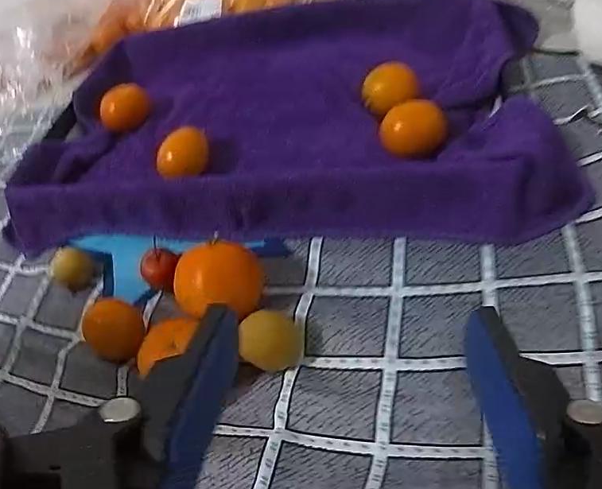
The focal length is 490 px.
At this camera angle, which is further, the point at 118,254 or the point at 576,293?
the point at 118,254

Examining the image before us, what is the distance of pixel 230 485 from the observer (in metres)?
0.180

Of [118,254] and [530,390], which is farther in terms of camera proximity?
[118,254]

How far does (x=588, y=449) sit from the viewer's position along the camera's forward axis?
6.4cm

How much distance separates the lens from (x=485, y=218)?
219mm

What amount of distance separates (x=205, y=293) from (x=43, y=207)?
0.508 feet

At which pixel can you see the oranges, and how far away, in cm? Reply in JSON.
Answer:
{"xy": [216, 277], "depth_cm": 21.4}

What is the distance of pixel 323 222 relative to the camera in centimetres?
24.6

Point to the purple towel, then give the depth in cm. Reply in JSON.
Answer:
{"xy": [293, 127], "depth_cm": 31.3}

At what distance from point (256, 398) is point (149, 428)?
13.4cm

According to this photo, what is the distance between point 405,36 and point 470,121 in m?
0.118

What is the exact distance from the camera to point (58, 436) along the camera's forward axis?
0.243 ft

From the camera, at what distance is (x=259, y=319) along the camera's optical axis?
0.210 metres

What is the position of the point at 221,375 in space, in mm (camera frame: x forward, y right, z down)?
(103, -17, 29)

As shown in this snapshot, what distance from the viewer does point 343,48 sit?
363 mm

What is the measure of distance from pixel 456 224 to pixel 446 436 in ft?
0.333

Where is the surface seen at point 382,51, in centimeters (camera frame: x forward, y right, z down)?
(35.1, 6.1, -14.8)

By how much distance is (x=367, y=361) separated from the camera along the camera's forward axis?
20.3 centimetres

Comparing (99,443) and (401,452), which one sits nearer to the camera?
(99,443)
